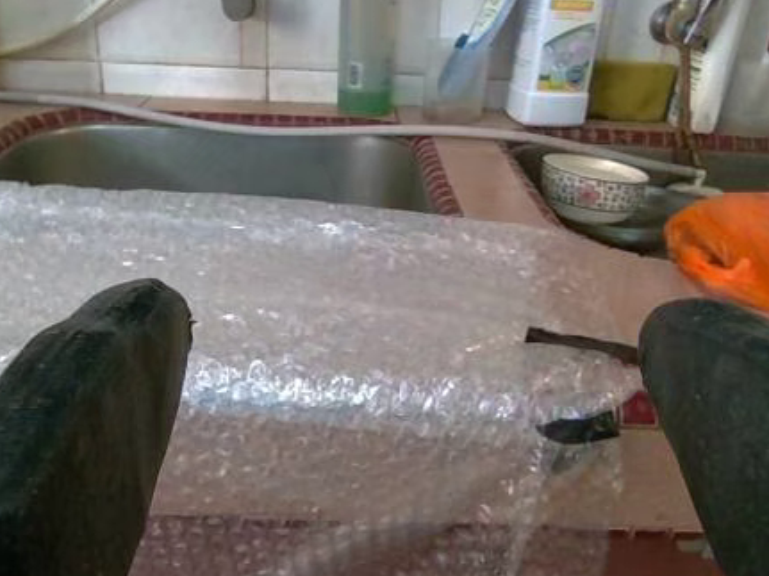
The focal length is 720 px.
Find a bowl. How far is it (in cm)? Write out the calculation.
Pixel: (591, 189)
Edge pixels: (543, 184), (642, 197)
Span in pixels = √((642 - 543)² + (197 - 184)²) = 100 px
Physical span ≈ 9.2 cm
Depth = focal length · physical span / span in pixels = 720 · 9.2 / 100 = 66.2 cm
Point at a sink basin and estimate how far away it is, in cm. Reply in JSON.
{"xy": [341, 170], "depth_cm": 76.7}
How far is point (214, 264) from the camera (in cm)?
38.0
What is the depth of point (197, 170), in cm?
77.8
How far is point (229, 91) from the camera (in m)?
0.838
